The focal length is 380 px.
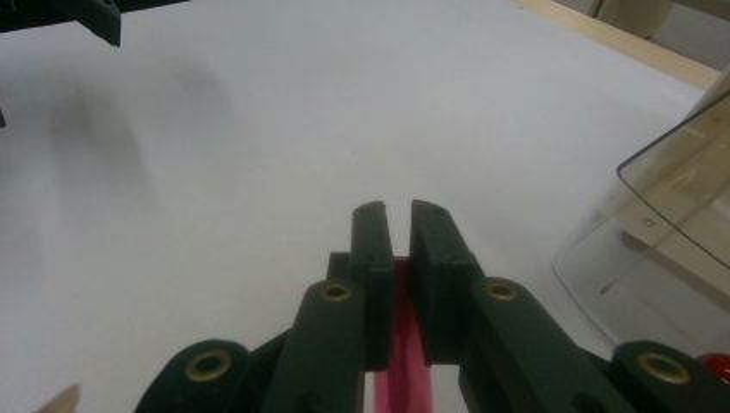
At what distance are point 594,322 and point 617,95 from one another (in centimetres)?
20.9

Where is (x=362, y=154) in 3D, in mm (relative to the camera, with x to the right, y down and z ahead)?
(-1, -35, 251)

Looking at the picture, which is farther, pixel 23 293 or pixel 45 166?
pixel 45 166

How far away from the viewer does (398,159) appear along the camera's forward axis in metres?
0.248

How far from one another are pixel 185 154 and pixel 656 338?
28.4cm

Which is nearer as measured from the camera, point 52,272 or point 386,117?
point 52,272

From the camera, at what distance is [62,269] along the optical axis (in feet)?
0.633

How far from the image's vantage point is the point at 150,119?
0.270 meters

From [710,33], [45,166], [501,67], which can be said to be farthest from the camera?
[710,33]

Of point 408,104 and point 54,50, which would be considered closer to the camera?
point 408,104

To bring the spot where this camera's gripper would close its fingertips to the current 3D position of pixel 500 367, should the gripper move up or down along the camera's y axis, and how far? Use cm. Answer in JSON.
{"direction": "down", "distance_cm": 1.8}

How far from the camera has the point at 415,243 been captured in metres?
0.089

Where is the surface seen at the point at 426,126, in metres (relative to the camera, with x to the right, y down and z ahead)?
(0.044, -0.057, 0.270)

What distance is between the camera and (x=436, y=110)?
28.2 cm

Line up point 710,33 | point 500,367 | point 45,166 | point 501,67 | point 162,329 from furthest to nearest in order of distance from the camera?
point 710,33
point 501,67
point 45,166
point 162,329
point 500,367

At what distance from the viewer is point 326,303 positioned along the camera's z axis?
66 millimetres

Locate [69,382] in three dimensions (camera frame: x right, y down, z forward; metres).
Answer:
(-0.126, 0.076, 0.159)

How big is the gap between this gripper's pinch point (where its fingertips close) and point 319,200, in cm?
11.9

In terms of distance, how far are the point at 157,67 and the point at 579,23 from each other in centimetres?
41.3

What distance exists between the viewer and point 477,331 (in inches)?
2.56

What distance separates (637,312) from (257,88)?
287 millimetres

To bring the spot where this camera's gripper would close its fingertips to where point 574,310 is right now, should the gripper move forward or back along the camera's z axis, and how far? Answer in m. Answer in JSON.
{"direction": "forward", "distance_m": 0.071}

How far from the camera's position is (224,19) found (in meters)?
0.370

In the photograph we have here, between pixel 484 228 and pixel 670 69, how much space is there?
27.7cm

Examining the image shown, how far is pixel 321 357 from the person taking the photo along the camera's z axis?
5.4cm

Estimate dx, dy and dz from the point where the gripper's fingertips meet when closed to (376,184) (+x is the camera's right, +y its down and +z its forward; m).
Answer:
(-0.001, -0.020, 0.121)

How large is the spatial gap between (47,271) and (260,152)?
13.1cm
